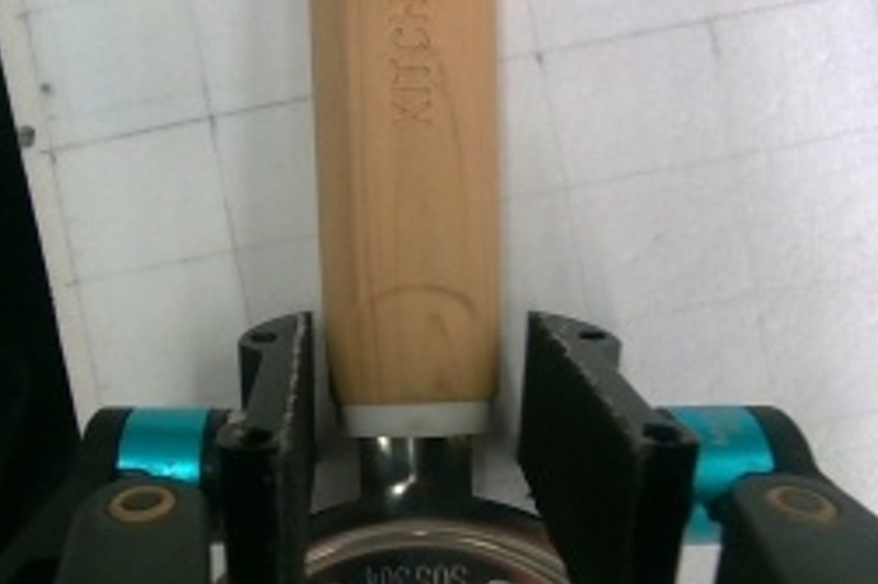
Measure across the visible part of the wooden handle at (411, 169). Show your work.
Real size ~ 2.1 cm
Endpoints: (320, 172), (499, 168)
Apparent size = sqrt((499 - 320)**2 + (172 - 168)**2) = 179 px
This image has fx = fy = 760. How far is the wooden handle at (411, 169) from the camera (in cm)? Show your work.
Distance = focal length * real size / apparent size = 760 * 2.1 / 179 = 8.9 cm
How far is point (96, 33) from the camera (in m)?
0.11
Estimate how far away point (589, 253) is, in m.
0.11
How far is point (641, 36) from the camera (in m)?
0.11
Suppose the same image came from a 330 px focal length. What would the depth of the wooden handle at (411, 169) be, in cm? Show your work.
Distance = focal length * real size / apparent size = 330 * 2.1 / 179 = 3.9 cm
